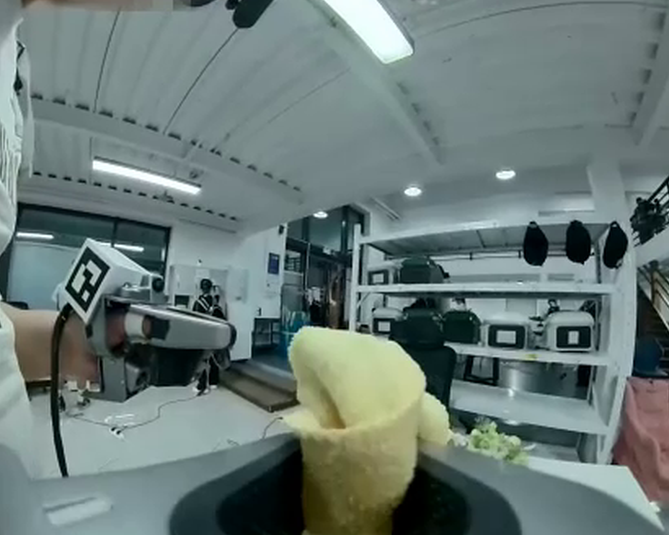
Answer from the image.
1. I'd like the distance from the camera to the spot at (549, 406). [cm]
120.2
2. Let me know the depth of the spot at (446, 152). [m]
2.353
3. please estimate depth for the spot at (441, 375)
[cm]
131.1
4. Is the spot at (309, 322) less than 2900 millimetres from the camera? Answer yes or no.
No.
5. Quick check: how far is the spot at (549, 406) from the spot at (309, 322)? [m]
4.568
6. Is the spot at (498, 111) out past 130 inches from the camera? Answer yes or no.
No.
